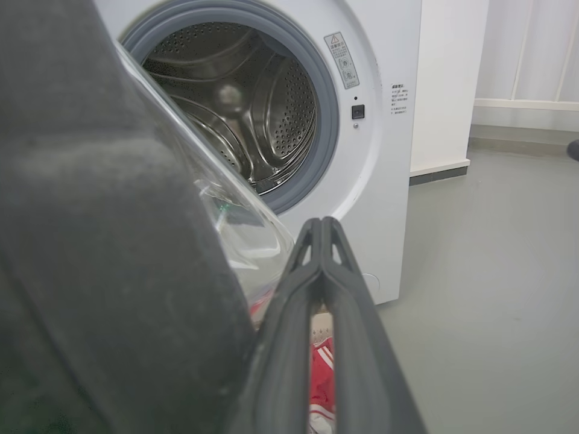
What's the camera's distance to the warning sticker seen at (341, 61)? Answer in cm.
Approximately 43.7 cm.
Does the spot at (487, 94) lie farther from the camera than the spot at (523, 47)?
yes
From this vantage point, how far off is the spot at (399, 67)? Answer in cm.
Around 43.2 cm.
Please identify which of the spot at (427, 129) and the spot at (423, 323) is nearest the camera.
The spot at (423, 323), I think.
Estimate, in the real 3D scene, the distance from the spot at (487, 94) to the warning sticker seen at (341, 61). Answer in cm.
Around 161.0 cm, point to point.
